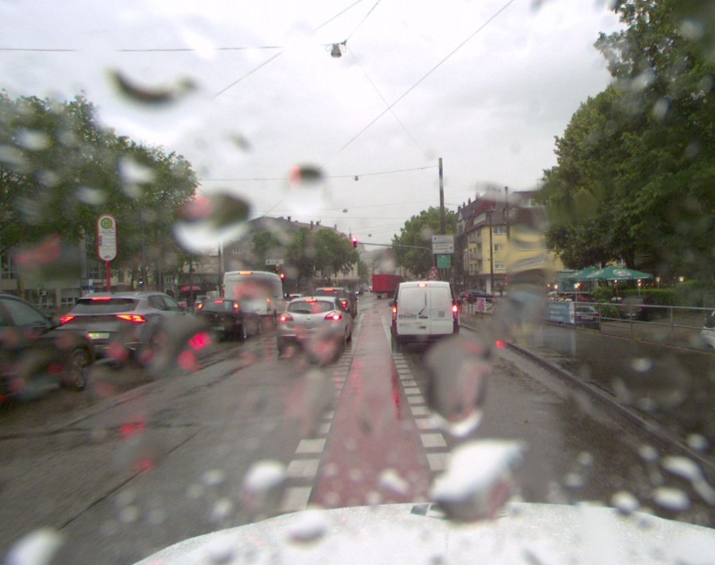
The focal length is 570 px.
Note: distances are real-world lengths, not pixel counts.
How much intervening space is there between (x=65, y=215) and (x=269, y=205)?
1648 cm

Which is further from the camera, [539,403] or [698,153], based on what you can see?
[698,153]

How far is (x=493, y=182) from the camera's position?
43.9m

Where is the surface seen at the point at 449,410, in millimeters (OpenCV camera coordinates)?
(2319, 3042, 13589)

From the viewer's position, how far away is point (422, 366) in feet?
45.1

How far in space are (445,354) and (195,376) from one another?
5664 millimetres

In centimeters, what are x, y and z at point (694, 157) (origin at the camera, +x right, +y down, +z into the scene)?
(1297, -475, 2017)

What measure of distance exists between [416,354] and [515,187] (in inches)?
1298

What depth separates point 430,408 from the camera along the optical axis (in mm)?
13656

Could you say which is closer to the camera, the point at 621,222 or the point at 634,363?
the point at 634,363

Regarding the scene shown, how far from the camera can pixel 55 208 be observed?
55366mm

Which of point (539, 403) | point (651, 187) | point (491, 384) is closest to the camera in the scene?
point (539, 403)

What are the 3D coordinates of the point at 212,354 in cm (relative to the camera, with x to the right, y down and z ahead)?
(-441, 229, 1950)

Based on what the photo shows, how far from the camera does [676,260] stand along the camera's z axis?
23944mm

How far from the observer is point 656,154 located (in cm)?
2103

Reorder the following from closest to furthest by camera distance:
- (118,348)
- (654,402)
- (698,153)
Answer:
1. (654,402)
2. (118,348)
3. (698,153)

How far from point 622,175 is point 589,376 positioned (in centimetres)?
1821

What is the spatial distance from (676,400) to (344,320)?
9872 millimetres

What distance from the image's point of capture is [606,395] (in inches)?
279

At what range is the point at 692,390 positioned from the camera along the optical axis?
22.7ft

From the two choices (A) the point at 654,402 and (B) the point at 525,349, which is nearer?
(A) the point at 654,402

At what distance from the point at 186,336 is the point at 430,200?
105ft

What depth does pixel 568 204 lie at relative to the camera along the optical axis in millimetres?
48381
